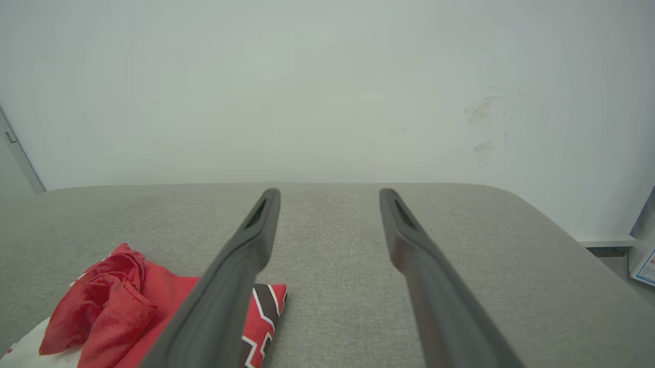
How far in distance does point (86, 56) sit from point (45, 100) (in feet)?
0.734

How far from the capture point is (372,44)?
562mm

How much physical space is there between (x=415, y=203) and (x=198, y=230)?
0.341 m

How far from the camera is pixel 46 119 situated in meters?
0.727

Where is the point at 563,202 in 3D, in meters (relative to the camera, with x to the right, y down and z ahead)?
(0.654, 0.060, 0.667)

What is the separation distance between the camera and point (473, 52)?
0.547 meters

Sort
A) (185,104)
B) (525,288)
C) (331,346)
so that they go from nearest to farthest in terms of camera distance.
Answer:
1. (331,346)
2. (525,288)
3. (185,104)

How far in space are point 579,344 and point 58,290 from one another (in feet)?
1.753

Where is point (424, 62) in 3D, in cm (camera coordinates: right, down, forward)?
(22.3, -26.9, 56.5)

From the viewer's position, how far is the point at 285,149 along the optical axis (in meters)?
0.681

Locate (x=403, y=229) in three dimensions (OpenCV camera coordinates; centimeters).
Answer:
(2.6, 1.6, 8.4)

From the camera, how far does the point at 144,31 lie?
1.976 ft

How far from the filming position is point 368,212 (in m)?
0.394

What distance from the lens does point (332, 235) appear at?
343 millimetres

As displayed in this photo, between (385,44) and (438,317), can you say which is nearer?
(438,317)

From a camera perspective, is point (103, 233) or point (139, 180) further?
point (139, 180)

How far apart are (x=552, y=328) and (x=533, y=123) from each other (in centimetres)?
54.9

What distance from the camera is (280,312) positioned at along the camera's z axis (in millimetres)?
232

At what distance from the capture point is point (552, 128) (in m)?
0.592

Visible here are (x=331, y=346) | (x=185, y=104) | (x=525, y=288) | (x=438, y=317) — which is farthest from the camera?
(x=185, y=104)

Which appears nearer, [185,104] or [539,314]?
[539,314]

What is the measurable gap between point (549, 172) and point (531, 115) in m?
0.170

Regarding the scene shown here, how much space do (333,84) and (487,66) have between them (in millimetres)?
349
